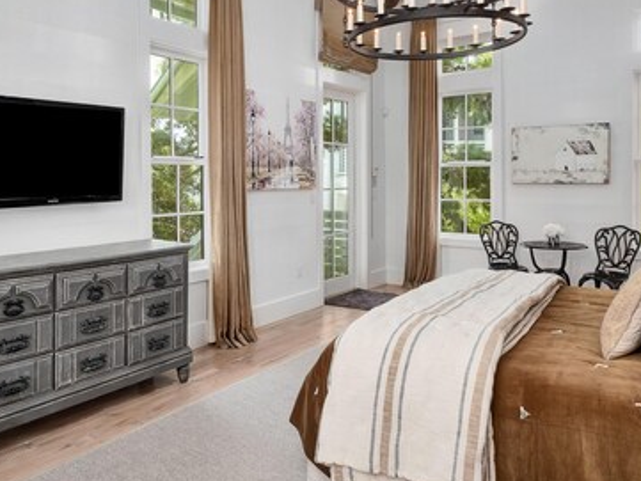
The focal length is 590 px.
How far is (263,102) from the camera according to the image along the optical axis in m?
5.04

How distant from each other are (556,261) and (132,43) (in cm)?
475

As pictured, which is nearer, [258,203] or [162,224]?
[162,224]

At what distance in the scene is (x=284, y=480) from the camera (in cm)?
271

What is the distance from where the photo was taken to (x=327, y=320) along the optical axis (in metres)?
5.52

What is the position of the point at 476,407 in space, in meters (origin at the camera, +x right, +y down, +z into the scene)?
(0.52, 0.55, 2.10)

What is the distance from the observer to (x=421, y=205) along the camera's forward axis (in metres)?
6.90

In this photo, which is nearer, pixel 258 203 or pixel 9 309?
pixel 9 309

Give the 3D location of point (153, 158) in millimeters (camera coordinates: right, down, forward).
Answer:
(-1221, -597, 4168)

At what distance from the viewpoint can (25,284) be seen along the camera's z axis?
9.35ft

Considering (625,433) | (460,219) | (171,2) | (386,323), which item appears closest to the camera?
(625,433)

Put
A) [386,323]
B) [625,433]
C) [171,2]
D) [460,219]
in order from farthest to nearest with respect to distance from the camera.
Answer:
[460,219], [171,2], [386,323], [625,433]

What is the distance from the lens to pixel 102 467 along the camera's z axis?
2748mm

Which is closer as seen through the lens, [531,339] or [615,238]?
[531,339]

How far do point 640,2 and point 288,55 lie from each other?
3355 millimetres

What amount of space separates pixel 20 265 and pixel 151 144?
153cm

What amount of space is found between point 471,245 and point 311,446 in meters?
4.70

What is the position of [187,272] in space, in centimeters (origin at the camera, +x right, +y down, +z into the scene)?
(-87, 20, 381)

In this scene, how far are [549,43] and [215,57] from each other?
3607 millimetres

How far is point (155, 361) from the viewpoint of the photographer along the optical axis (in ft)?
11.9

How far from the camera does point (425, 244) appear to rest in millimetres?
6938

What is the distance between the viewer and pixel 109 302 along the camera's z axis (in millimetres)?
3286

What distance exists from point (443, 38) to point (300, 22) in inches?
79.0
